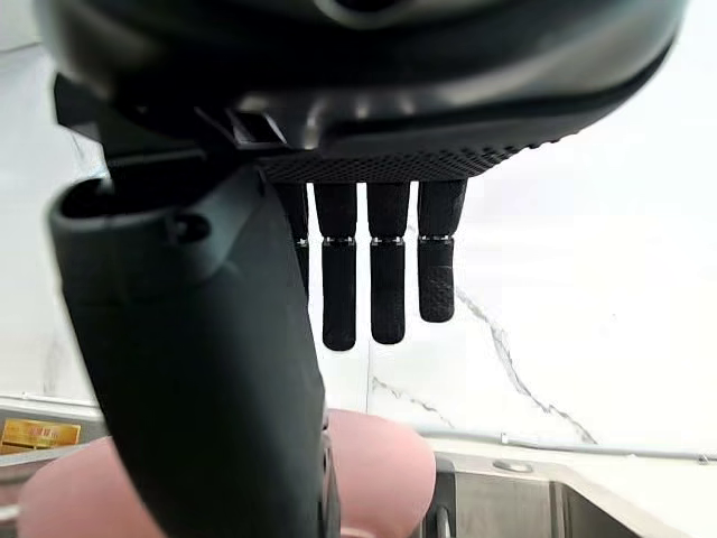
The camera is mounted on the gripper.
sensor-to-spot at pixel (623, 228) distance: 433mm
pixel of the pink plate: (388, 465)
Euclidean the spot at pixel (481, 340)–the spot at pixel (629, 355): 162mm
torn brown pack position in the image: torn brown pack not visible
